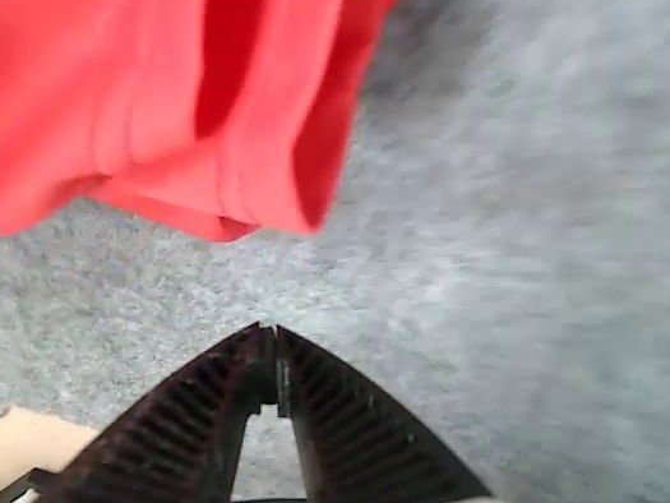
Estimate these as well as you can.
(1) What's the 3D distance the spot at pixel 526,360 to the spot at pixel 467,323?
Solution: 23 millimeters or so.
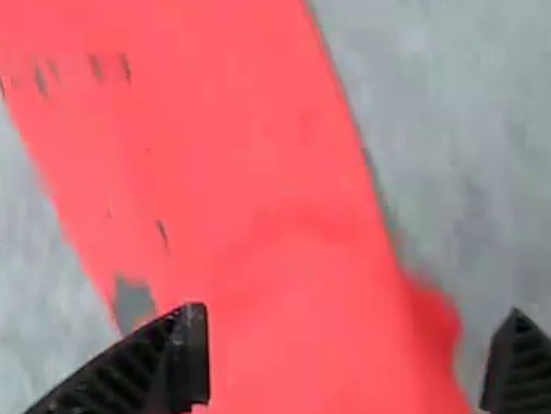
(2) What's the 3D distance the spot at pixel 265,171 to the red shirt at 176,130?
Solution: 42 millimeters or so.
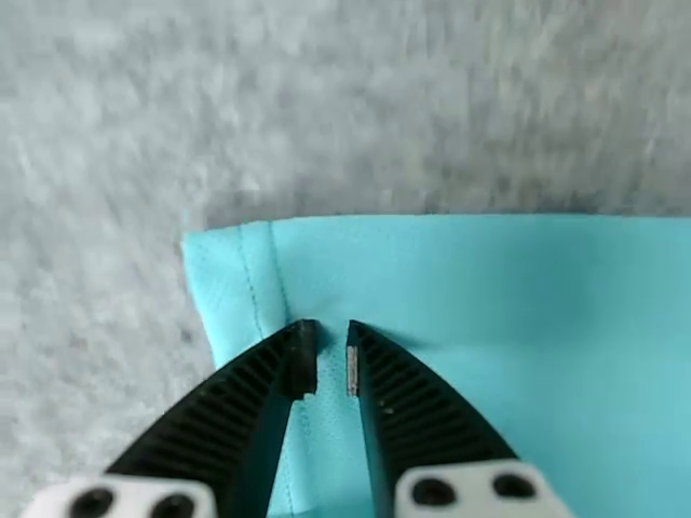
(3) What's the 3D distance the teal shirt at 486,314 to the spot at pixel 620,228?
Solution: 36 millimeters or so.
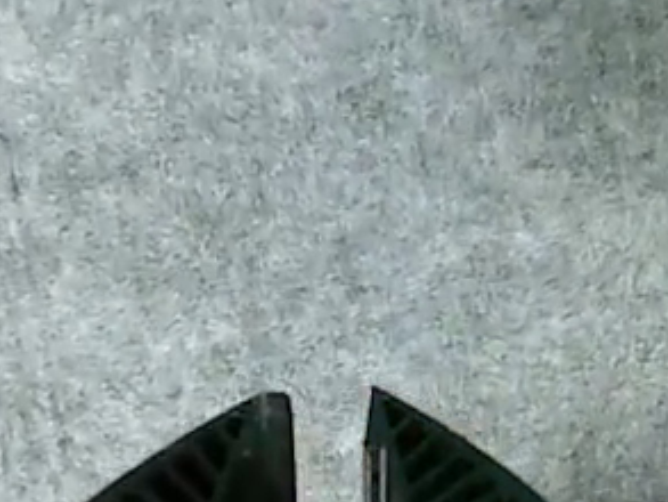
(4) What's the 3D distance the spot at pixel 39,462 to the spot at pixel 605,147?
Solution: 132 millimeters or so.
